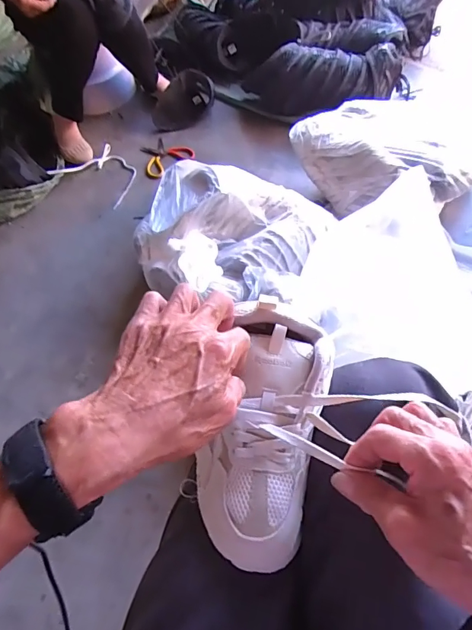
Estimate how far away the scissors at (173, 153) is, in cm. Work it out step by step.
Opposite edges: (146, 176), (193, 150)
Physical size across the view ≈ 17.1 cm
Apparent size = √((193 − 146)² + (176 − 150)²) = 54 px
Focal length ≈ 430 px
Depth = focal length × physical size / apparent size = 430 × 17.1 / 54 = 136.2 cm
